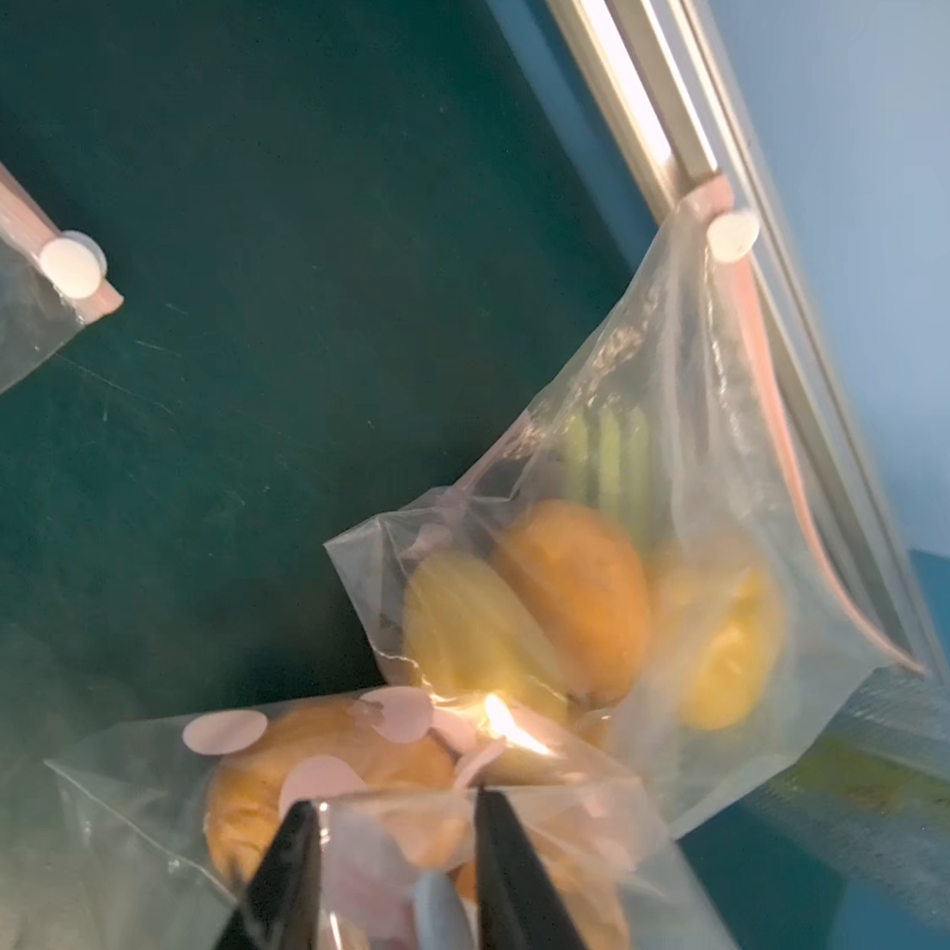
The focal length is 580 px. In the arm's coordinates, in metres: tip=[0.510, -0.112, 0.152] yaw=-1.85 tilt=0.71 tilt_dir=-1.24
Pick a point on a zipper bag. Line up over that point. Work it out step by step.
Zipper bag: pixel (389, 767)
Where the gripper would land: (189, 601)
Gap right in the image: about 0.030 m
Gap up in the image: about -0.029 m
Image right, in the arm's axes = (cos(yaw), sin(yaw)) = (cos(-1.85), sin(-1.85)) = (-0.276, -0.961)
Image up, in the arm's axes = (-sin(yaw), cos(yaw)) = (0.961, -0.276)
Move = gap right * image right + gap up * image up = 0.030 * (-0.276, -0.961) + (-0.029) * (0.961, -0.276) = (-0.036, -0.021) m
Target = tip + move = (0.510, -0.112) + (-0.036, -0.021) = (0.474, -0.133) m
Distance to move = sqrt((-0.036)^2 + (-0.021)^2) = 0.042 m
Lined up before moving (within 0.02 m)? 0.042 >= 0.02, so no
